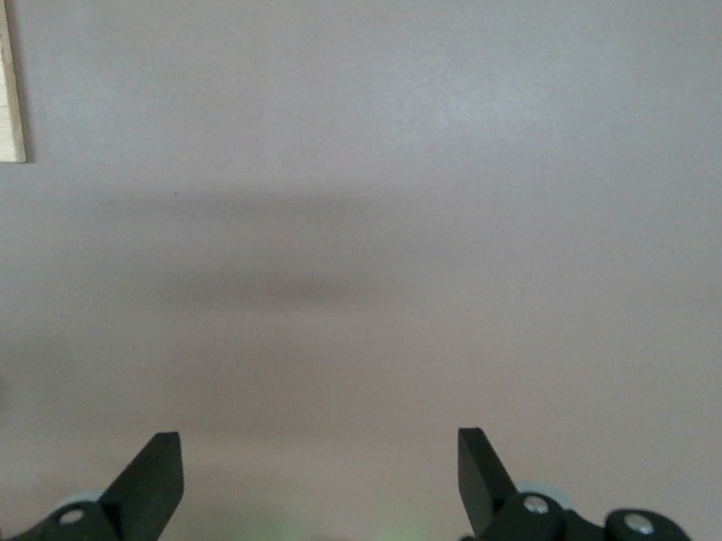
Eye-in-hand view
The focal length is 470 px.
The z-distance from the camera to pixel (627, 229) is 0.547 m.
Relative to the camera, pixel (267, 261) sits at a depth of 0.581 m.
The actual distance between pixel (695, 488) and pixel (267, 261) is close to 0.638 m.
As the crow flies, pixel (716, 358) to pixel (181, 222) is 0.680 m.
